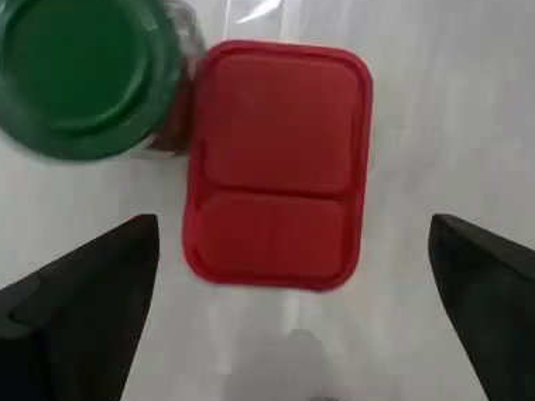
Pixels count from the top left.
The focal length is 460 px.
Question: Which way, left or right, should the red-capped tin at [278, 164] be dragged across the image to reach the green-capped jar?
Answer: left

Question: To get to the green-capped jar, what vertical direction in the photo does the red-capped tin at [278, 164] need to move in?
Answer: up

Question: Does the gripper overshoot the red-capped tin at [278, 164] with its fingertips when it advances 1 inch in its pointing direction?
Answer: yes

